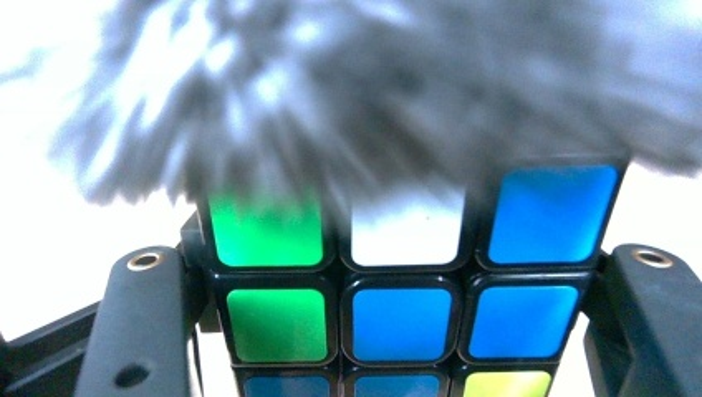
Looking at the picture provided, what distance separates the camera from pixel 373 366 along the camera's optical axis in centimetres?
7.8

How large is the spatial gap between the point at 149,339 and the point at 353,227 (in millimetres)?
36

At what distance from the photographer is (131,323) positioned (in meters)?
0.055

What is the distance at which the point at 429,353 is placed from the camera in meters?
0.076

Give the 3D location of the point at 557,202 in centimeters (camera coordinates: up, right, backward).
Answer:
(-0.1, 3.7, -6.3)

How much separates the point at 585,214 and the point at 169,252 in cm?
7.9

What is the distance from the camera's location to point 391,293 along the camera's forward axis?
0.070 meters

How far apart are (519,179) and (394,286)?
3.0 cm

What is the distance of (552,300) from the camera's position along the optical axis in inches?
2.76

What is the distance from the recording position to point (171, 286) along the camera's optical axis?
0.063 meters

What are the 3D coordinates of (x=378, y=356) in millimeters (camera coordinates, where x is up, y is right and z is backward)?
(-34, 6, -76)

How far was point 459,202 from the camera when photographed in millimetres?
63

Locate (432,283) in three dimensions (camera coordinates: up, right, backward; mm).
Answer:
(-16, 16, -69)

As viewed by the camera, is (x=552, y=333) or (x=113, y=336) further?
(x=552, y=333)

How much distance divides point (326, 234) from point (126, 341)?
0.035 metres

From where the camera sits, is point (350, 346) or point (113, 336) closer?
point (113, 336)

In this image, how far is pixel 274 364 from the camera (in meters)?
0.078

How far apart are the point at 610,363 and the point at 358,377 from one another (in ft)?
0.161

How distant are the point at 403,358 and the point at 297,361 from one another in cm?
2.3

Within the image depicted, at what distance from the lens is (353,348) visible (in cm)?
7.5
